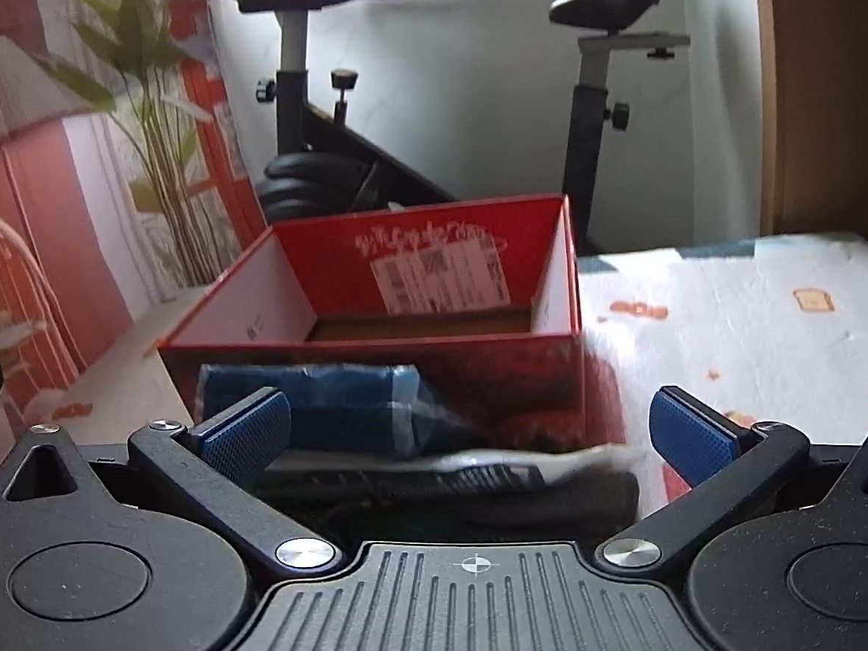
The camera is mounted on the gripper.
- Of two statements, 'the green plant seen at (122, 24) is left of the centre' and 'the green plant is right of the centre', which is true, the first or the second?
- the first
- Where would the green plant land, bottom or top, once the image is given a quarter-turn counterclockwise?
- bottom
